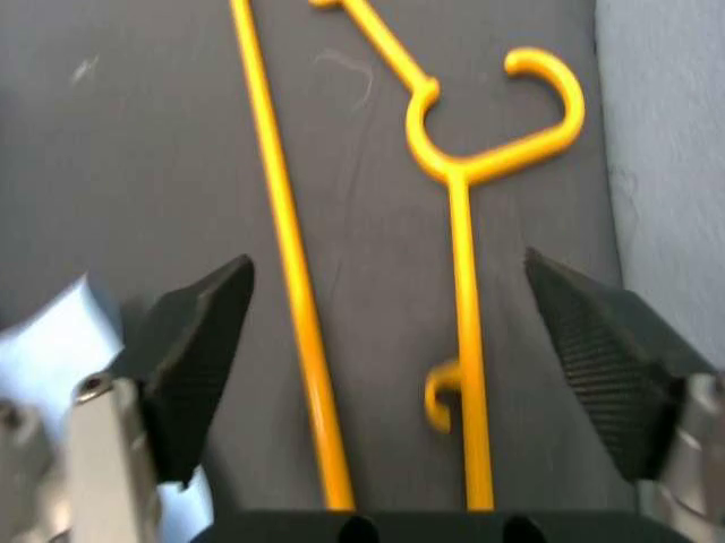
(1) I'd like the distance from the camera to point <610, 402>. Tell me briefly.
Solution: About 88 mm.
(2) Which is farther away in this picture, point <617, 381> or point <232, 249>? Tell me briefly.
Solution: The farther one is point <232, 249>.
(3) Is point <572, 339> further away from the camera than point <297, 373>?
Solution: nope
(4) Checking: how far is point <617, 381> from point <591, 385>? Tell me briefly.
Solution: That's roughly 10 mm.
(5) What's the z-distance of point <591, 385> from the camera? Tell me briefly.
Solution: About 95 mm.
